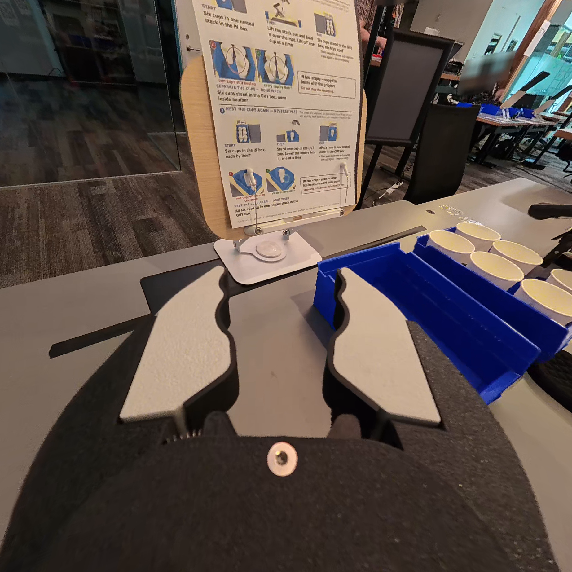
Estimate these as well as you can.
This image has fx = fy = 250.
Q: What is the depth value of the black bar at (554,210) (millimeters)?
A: The camera is 505 mm from the black bar at (554,210).
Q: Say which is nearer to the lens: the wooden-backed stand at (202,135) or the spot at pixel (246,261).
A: The nearer one is the wooden-backed stand at (202,135).
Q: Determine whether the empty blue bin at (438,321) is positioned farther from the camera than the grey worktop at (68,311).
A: yes
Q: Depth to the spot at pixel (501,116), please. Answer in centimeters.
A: Looks like 366.1 cm.
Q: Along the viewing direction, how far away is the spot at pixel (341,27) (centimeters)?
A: Looks like 40.2 cm.
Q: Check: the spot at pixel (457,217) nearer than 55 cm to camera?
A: no
